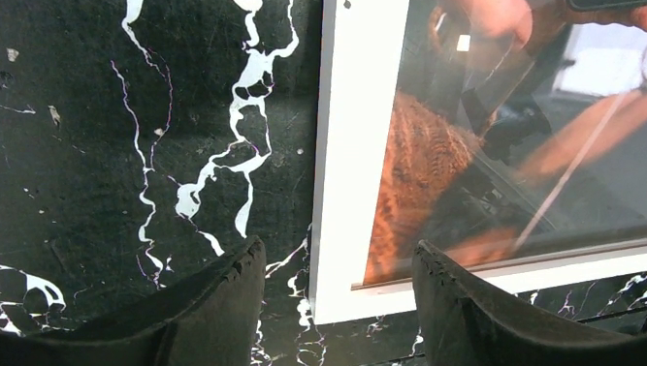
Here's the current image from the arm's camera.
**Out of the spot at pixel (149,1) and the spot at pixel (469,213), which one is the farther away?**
spot at pixel (469,213)

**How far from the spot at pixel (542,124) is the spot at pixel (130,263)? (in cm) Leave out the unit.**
22.6

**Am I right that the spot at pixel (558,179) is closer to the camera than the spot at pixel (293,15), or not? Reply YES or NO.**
NO

